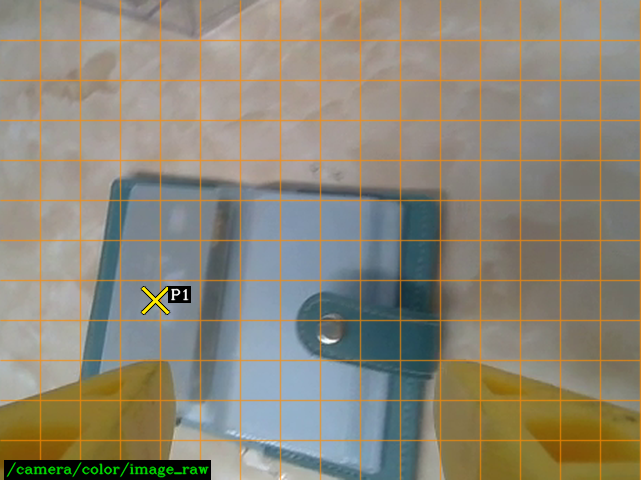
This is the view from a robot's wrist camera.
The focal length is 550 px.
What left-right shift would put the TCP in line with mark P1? Left 0.064 meters
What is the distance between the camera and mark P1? Roughly 0.241 meters
